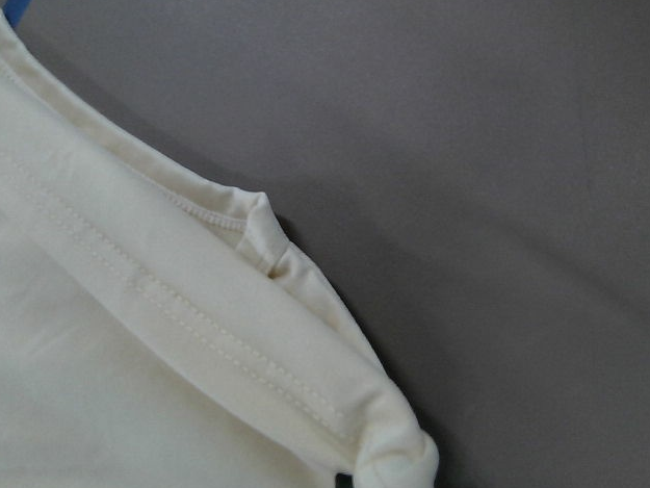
How distant is pixel (x=336, y=402) from pixel (x=308, y=221) in cm? Number only.
6.8
For this image, determine the depth of pixel (x=555, y=111). Measure in cm. Number only.
17.0
Please determine how far apart pixel (x=619, y=317) and pixel (x=555, y=111) are. Measure in cm. Number only.
7.6
Quick one: depth of pixel (x=308, y=221) in cm? Number only.
18.8
